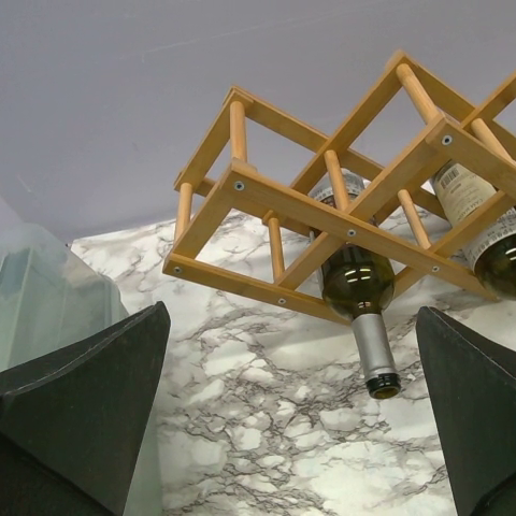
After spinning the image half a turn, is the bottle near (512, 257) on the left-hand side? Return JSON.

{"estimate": "yes"}

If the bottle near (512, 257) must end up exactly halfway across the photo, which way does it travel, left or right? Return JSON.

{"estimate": "left"}

